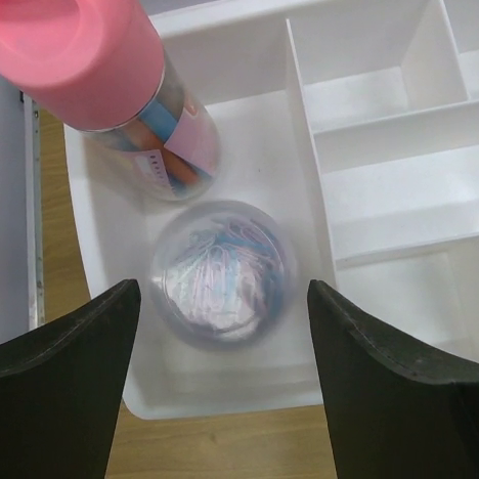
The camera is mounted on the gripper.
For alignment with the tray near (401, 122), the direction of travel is right.
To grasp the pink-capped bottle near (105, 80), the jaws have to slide left.
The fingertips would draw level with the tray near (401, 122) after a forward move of 58 mm.
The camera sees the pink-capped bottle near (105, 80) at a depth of 105 mm.
